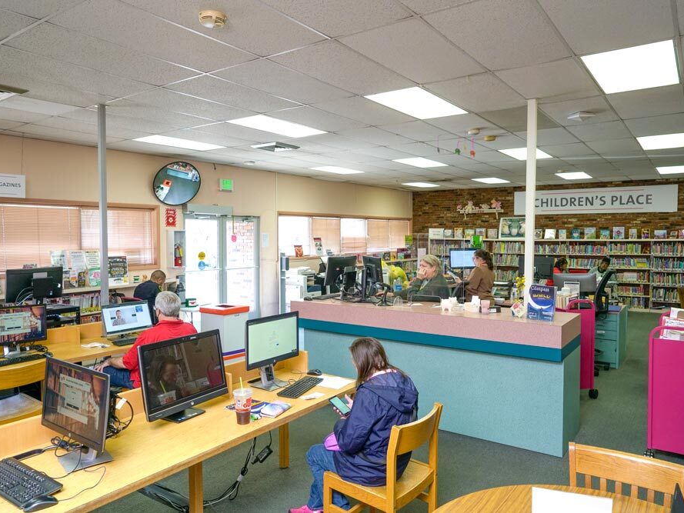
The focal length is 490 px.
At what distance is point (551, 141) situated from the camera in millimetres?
6280

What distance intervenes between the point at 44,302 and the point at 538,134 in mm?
5890

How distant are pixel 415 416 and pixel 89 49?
3161mm

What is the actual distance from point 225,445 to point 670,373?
3.27 m

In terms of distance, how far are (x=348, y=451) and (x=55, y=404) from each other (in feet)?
4.70

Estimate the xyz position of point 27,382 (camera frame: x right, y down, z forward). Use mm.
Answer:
(-2264, 909, 3560)

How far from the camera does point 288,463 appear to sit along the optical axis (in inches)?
141

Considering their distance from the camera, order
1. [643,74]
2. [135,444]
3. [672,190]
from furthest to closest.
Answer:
[672,190]
[643,74]
[135,444]

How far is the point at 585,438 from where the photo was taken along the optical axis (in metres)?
4.08

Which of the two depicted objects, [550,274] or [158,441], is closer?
[158,441]

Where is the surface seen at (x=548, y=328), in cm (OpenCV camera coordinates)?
(158, 55, 367)

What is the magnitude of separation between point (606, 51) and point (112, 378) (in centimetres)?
471

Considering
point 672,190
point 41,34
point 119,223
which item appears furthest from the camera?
point 672,190

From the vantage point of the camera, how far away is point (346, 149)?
23.1 ft

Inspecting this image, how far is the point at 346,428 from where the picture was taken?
2395mm

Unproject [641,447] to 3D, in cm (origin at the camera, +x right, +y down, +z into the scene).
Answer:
(244, 155, 388)

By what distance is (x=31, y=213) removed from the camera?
6250 mm

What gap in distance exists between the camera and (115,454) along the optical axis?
7.53 feet

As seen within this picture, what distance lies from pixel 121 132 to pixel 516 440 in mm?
5382

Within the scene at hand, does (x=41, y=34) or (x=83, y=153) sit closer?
(x=41, y=34)

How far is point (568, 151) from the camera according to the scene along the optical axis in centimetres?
708

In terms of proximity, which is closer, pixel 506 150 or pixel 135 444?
pixel 135 444

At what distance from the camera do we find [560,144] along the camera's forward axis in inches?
255
